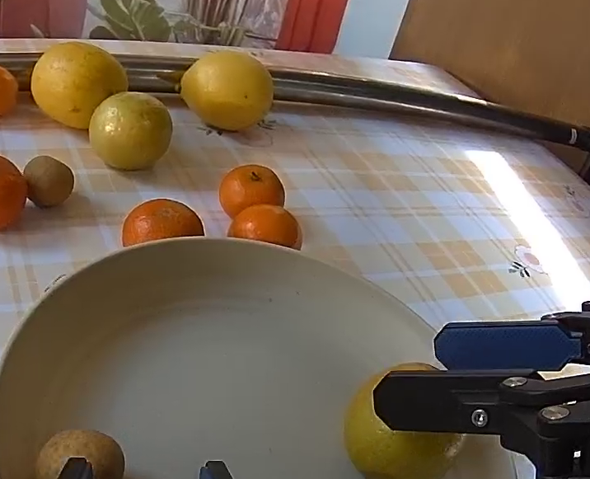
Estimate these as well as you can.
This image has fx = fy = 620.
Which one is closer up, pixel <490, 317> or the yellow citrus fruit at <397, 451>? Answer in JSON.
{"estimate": "yellow citrus fruit at <397, 451>"}
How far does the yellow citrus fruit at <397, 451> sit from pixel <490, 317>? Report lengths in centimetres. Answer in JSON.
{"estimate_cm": 17.0}
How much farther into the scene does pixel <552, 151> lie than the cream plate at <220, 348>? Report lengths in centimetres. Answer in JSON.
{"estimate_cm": 45.0}
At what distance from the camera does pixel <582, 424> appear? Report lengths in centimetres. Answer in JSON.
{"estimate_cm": 13.0}
